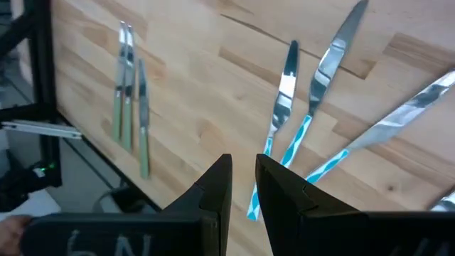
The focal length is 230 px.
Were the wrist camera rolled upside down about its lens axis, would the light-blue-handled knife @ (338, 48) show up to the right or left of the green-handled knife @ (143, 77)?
left
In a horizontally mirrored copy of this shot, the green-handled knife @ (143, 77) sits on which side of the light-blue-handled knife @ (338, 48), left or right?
right
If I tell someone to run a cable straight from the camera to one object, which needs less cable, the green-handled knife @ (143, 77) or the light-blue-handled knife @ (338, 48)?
the light-blue-handled knife
